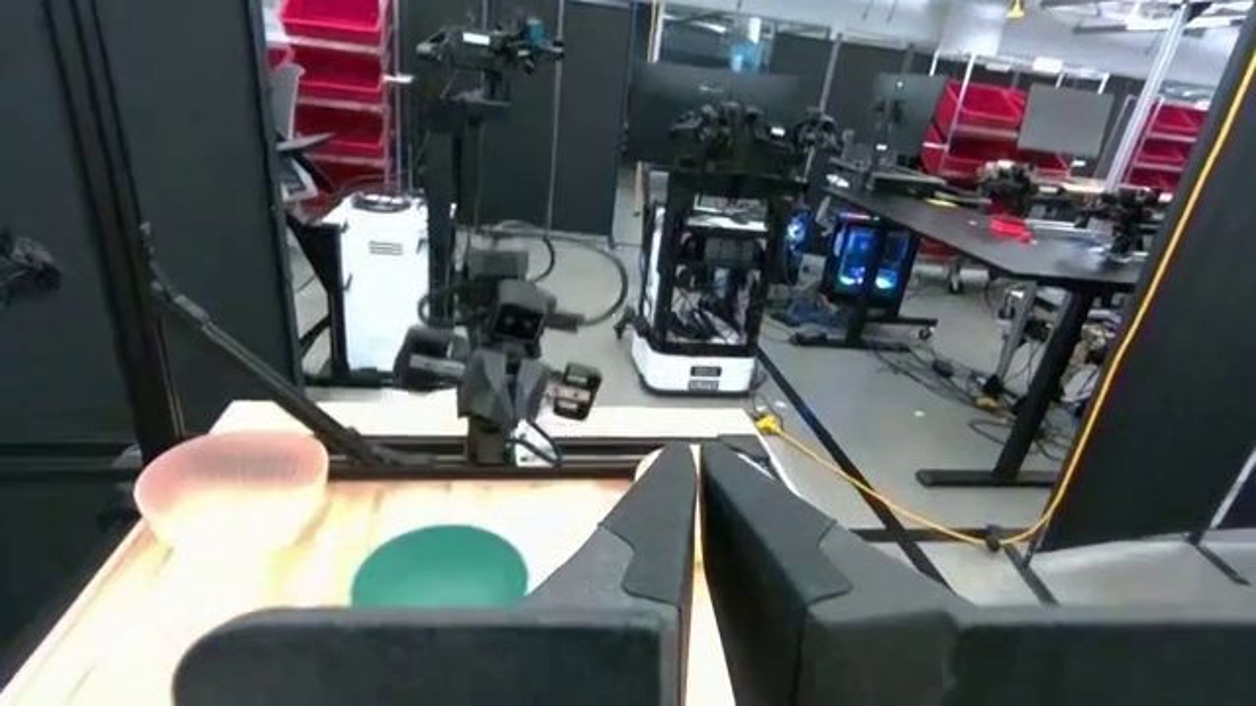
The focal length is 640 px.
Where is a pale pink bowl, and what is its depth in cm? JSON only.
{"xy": [228, 491], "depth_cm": 69.8}
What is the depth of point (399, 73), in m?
4.06
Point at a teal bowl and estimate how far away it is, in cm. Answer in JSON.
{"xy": [442, 567], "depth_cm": 59.5}
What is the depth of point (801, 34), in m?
4.55
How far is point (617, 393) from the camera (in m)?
2.92
